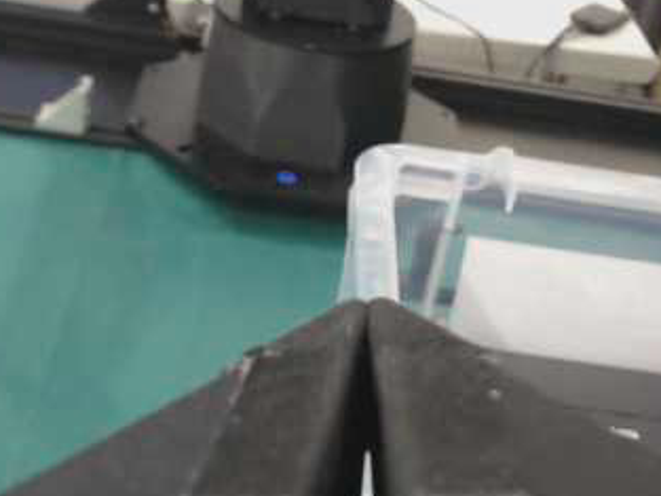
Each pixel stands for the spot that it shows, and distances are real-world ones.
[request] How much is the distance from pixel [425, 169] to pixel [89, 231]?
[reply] Close to 285 mm.
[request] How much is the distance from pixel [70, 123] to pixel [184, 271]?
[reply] Close to 158 mm.
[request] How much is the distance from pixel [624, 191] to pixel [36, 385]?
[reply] Close to 275 mm.
